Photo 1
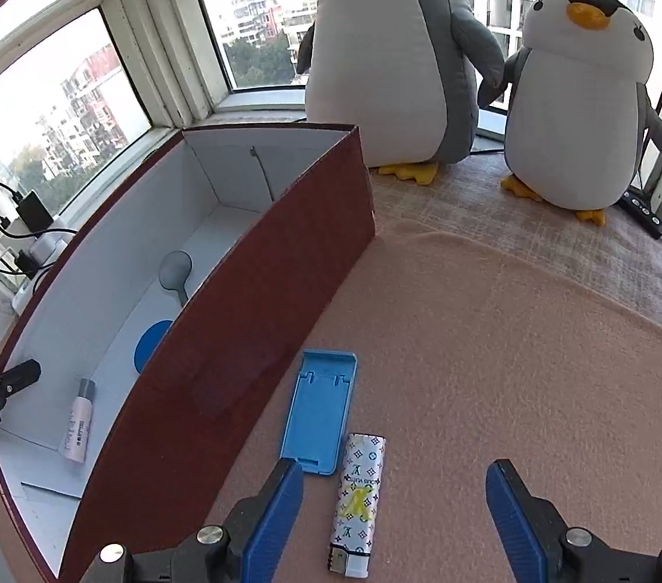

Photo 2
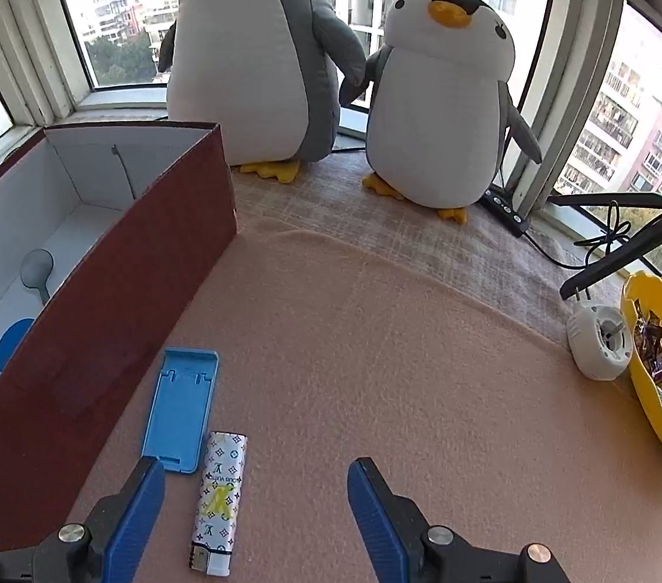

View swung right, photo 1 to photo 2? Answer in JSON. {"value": "yes"}
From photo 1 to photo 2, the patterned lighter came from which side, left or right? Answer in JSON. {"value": "right"}
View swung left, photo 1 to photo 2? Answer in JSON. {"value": "no"}
